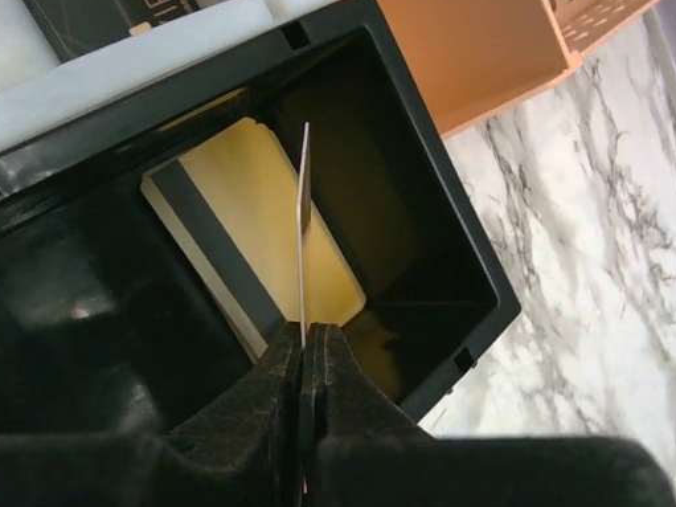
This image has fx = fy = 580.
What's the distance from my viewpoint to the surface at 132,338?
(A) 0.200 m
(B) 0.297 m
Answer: A
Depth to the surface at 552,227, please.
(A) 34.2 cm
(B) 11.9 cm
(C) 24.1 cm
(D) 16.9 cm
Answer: A
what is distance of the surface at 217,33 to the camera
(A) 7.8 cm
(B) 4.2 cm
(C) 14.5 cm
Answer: C
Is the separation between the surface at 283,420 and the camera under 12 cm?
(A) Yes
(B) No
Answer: A
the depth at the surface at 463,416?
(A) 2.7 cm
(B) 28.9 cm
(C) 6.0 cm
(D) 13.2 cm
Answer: B
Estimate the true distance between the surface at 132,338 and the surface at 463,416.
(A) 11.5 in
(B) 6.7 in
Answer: B
